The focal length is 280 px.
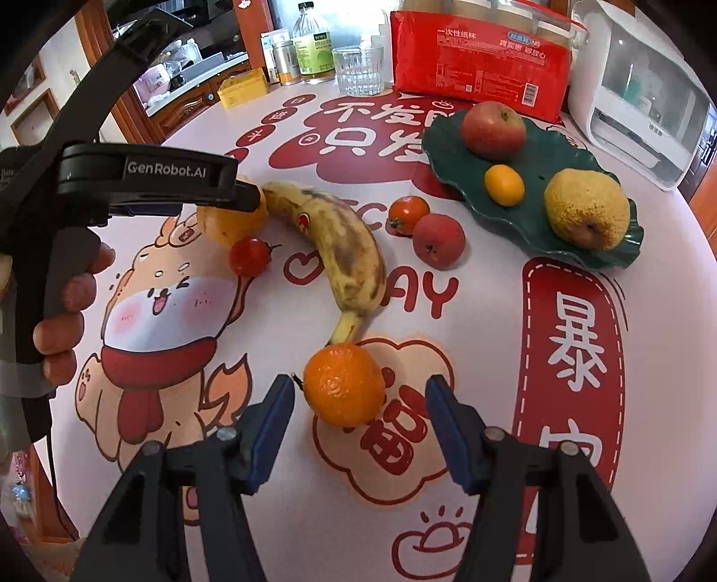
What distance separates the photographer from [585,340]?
138 millimetres

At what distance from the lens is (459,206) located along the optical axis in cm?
19.9

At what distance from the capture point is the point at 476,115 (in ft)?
0.62

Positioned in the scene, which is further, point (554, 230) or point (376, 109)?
point (376, 109)

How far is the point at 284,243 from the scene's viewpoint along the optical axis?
195 millimetres

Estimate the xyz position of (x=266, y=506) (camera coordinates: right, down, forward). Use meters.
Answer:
(-0.050, 0.108, 0.113)

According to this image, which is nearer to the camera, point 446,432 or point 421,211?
point 446,432

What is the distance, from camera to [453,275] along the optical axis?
0.17m

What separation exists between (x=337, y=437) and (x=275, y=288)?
4.02 inches

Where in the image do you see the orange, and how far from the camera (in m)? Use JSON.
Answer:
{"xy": [343, 383], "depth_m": 0.113}

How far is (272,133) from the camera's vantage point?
0.974 feet

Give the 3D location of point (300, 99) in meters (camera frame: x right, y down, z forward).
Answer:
(-0.101, -0.357, 0.361)

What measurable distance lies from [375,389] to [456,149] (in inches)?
8.92

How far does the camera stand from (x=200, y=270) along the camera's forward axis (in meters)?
0.19

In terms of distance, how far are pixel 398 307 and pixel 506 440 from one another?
105 mm

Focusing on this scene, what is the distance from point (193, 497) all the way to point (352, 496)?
10.0 centimetres

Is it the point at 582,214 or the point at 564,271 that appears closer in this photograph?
the point at 582,214

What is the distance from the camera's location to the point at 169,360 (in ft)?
0.52
